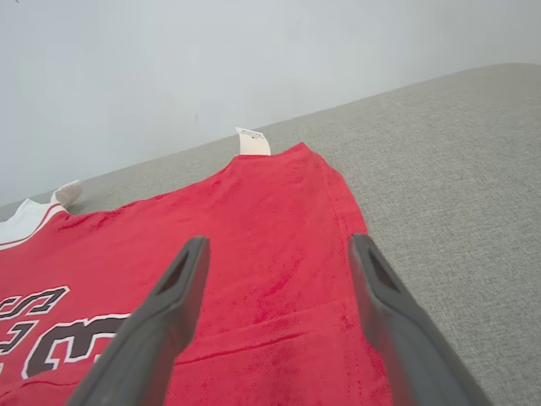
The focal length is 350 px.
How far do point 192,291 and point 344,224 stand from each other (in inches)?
6.30

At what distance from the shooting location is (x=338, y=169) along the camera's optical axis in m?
0.300

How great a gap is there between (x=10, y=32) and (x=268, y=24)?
0.409m

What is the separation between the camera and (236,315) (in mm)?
202

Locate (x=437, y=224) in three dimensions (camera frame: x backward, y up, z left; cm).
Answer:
(-21.5, -1.4, -10.6)

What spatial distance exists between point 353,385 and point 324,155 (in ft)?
0.724

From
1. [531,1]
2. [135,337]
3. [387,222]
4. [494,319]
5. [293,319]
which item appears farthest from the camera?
[531,1]

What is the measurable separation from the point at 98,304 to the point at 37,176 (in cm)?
59.4

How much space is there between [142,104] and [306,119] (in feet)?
1.131

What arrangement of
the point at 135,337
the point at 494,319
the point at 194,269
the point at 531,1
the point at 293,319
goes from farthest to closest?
the point at 531,1 → the point at 293,319 → the point at 494,319 → the point at 194,269 → the point at 135,337

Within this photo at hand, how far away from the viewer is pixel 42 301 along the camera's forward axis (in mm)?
272

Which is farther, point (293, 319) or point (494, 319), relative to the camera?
point (293, 319)

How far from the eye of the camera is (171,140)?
0.673 meters

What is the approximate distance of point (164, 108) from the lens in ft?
2.113

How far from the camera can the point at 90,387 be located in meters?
0.061

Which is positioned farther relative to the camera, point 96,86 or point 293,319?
point 96,86

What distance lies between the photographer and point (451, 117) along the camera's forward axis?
1.074 feet

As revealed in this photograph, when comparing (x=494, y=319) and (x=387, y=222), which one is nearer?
(x=494, y=319)

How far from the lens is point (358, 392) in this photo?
151mm

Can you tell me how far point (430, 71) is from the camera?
0.590 metres

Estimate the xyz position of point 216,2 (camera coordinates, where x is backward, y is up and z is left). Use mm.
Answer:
(-559, 301, 79)

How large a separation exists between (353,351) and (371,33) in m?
0.542

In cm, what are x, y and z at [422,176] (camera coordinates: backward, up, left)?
(-25.8, 2.0, -11.4)
